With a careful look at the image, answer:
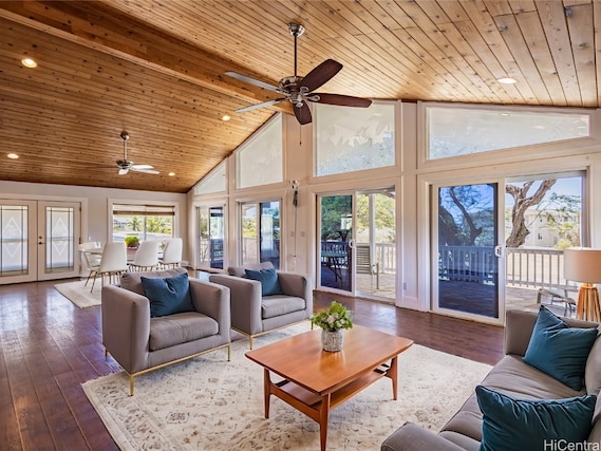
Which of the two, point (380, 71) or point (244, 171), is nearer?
point (380, 71)

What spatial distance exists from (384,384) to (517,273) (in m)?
5.16

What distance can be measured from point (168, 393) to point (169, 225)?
7.91m

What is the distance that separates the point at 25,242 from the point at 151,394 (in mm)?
7004

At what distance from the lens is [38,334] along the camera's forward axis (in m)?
3.72

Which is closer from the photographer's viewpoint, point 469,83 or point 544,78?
point 544,78

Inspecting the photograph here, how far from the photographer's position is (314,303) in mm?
5347

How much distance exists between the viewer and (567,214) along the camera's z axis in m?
5.30

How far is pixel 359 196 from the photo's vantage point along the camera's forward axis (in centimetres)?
580

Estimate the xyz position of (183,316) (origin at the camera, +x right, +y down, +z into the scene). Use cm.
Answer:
(-111, 86, 299)

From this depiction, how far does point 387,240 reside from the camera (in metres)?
7.22

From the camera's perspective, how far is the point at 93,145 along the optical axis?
20.2 feet

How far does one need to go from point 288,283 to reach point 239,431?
6.81 ft

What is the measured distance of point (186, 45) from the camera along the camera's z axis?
14.4 ft

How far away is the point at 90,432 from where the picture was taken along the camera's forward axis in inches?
79.0

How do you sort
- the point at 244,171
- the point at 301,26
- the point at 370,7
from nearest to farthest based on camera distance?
the point at 370,7, the point at 301,26, the point at 244,171

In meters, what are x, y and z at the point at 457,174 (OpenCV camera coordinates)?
(2.21, -0.71, 4.57)

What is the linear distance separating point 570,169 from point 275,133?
17.1 feet

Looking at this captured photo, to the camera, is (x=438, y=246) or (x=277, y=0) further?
(x=438, y=246)

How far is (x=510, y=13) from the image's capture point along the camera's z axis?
7.18 feet

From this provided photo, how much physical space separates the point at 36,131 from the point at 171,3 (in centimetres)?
393

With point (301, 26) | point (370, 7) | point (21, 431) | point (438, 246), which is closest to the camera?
point (21, 431)

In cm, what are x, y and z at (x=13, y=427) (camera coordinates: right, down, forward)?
(-188, 132, 204)
